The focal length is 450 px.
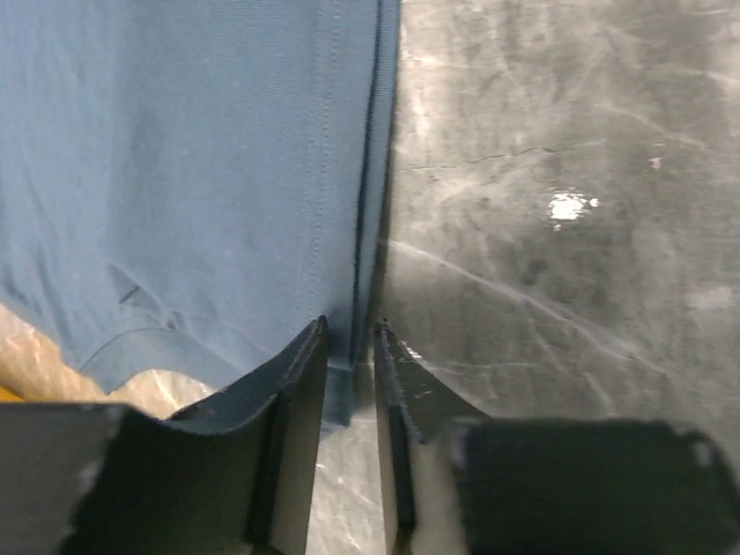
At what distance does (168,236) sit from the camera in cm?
20.5

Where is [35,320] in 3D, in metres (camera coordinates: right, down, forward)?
(-0.246, 0.030, 0.331)

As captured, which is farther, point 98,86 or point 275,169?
point 98,86

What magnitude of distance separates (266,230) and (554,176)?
10.7cm

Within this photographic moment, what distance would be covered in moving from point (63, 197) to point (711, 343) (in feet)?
1.080

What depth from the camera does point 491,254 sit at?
13.3 centimetres

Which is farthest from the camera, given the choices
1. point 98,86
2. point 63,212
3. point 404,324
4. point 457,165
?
point 63,212

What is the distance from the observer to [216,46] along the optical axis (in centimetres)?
17.6

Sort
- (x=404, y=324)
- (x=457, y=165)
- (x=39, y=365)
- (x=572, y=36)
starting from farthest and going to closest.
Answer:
1. (x=39, y=365)
2. (x=404, y=324)
3. (x=457, y=165)
4. (x=572, y=36)

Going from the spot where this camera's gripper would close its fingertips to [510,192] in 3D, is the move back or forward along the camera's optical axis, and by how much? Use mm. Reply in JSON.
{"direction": "back", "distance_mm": 22}

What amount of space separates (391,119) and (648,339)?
0.317ft

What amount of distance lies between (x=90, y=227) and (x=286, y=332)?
16.4 cm

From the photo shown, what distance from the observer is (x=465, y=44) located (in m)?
0.127

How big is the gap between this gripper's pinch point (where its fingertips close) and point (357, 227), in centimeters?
3.6

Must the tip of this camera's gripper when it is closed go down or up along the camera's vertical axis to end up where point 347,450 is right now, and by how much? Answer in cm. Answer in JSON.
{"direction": "down", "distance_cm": 5.0}

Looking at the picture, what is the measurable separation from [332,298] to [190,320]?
8.3 centimetres

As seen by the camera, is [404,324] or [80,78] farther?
[80,78]

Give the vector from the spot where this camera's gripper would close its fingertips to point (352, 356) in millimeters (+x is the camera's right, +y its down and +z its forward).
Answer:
(0, 10, 15)

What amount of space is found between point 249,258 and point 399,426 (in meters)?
0.117

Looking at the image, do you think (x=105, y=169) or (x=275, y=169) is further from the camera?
(x=105, y=169)

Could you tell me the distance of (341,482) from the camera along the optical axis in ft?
0.607

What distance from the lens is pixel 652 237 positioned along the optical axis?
110mm

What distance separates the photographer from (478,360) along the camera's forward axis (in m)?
0.142

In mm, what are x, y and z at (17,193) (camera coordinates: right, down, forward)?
(-245, -61, 313)

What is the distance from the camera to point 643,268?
4.41 inches

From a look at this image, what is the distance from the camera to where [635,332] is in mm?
116

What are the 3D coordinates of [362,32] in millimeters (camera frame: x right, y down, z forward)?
(-2, -78, 142)
